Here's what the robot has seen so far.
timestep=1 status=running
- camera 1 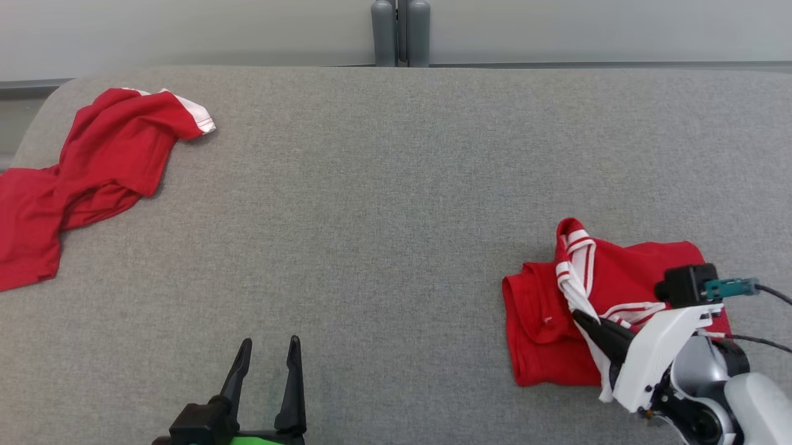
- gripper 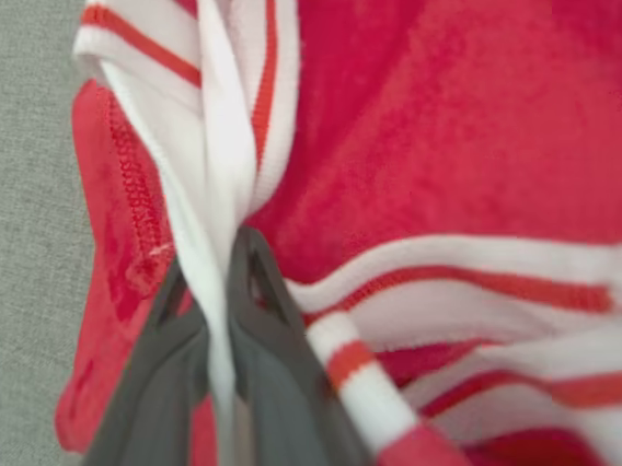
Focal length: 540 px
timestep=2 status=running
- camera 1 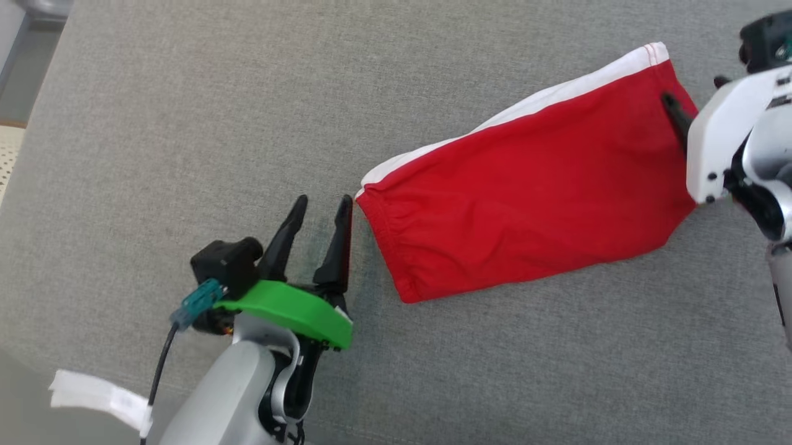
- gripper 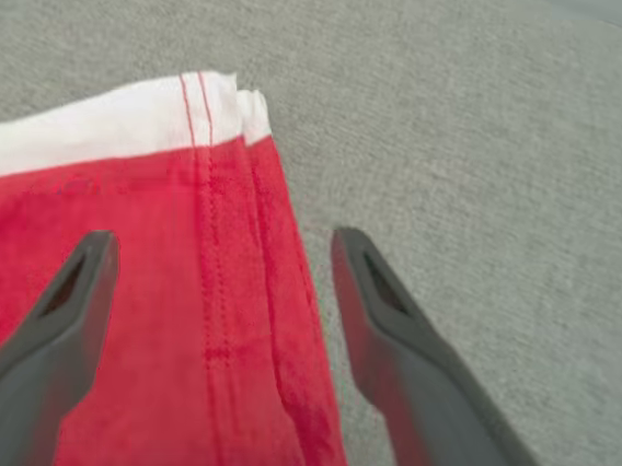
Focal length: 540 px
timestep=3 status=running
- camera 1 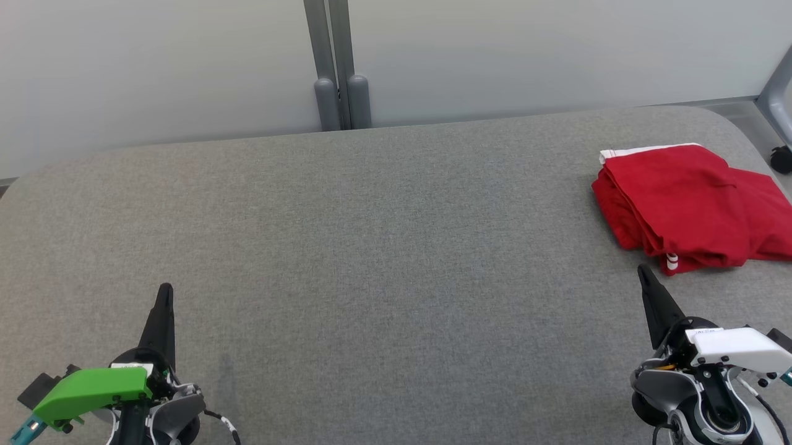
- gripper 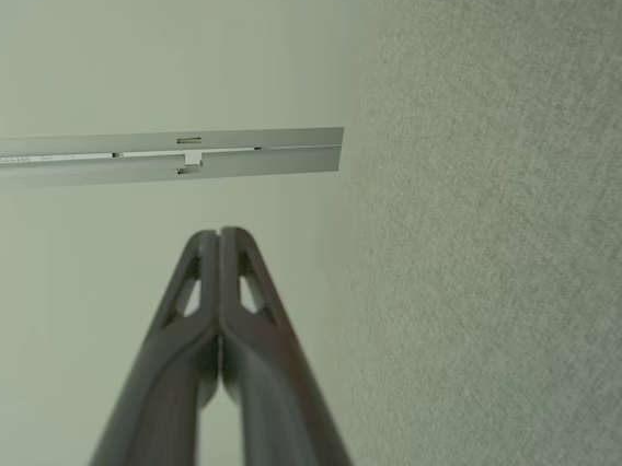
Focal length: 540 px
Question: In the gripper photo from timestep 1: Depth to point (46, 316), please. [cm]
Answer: 17.3

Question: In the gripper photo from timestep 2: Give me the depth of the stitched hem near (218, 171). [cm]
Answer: 17.4

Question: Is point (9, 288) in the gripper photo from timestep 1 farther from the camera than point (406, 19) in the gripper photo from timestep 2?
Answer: no

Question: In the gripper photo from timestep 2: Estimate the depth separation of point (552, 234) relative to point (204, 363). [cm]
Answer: 4.4

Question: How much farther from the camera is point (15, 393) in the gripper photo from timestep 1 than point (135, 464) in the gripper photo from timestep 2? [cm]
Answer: 3.1

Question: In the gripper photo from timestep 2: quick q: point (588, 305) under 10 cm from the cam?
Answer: no

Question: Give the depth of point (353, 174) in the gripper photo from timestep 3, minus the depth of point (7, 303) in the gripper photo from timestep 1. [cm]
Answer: 22.2

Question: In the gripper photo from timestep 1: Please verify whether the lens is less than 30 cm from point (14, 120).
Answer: yes

